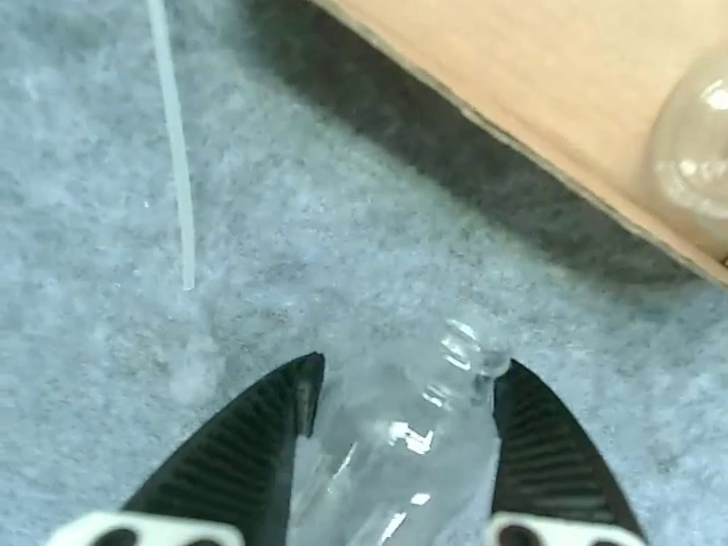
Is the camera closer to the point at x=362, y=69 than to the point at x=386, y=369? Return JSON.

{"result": true}

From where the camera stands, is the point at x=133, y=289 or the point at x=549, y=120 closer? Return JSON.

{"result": "point at x=549, y=120"}

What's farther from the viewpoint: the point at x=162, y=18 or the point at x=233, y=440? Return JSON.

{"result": "point at x=162, y=18"}

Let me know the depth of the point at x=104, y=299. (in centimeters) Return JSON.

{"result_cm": 14.8}

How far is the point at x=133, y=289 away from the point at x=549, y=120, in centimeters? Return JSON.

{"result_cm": 12.0}

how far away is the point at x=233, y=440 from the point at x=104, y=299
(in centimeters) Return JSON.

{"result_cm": 7.8}

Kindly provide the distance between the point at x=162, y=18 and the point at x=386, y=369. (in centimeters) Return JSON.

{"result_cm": 10.5}

